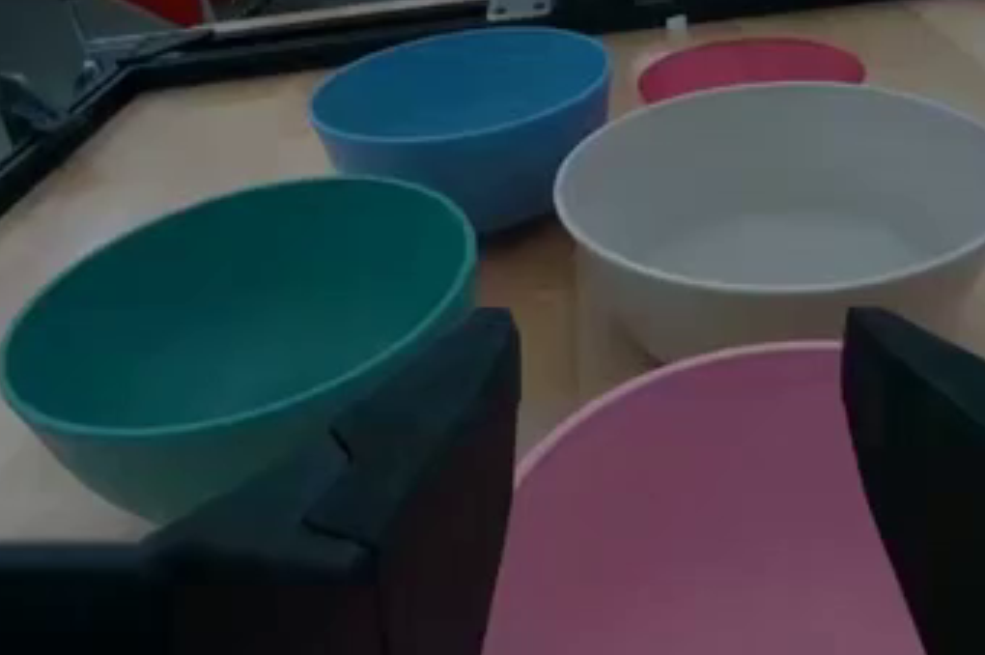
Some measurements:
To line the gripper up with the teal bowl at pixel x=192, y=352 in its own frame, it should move 17 cm to the left and 12 cm down.
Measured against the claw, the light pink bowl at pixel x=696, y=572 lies right.
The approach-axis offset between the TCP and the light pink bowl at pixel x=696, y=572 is 10 cm.
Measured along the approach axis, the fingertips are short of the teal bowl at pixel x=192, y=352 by 21 cm.
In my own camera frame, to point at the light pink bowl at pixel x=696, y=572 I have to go down.
